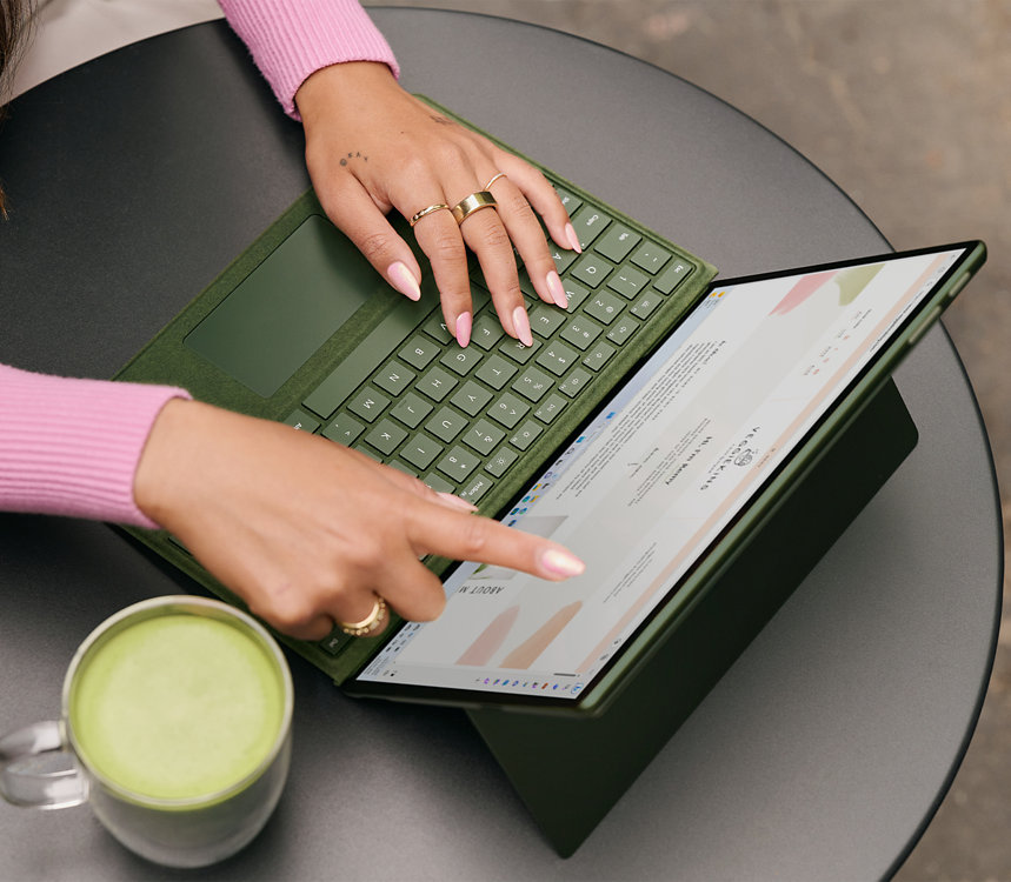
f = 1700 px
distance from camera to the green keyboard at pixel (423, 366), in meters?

0.865 meters or so.

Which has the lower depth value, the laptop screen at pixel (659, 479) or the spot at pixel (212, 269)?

The laptop screen at pixel (659, 479) is the nearer one.

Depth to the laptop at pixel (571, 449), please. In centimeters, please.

About 82.7 centimeters from the camera.

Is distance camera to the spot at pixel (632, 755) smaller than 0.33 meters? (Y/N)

N

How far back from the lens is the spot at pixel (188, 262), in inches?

It's about 36.0 inches away.

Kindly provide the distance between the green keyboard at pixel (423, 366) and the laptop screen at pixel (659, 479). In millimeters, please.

That's roughly 155 millimeters.

